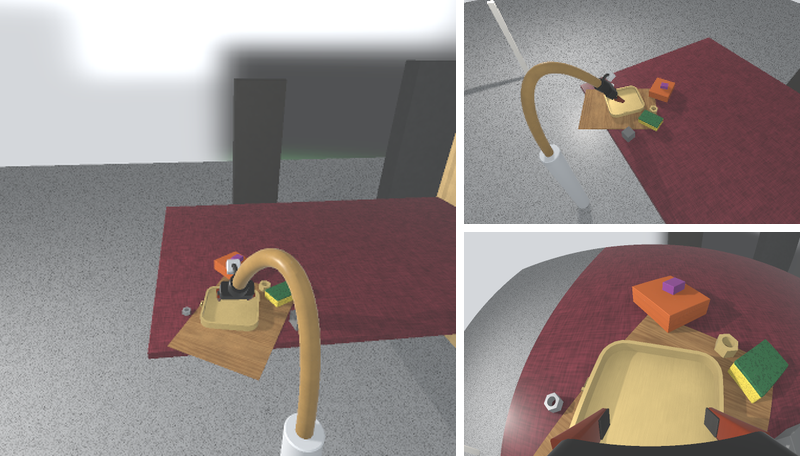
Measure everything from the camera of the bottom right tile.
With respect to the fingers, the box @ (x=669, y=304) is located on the right.
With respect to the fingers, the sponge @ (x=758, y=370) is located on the right.
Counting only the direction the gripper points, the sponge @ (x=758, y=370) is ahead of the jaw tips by 0.06 m.
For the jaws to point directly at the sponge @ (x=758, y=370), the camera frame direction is up.
